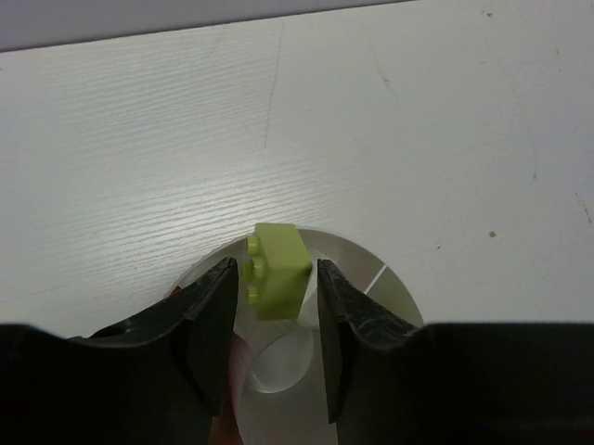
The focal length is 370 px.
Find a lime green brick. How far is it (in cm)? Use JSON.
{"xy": [277, 273], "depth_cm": 13.5}
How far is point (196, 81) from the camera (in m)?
0.27
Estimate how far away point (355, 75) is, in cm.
29.5
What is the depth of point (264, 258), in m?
0.14
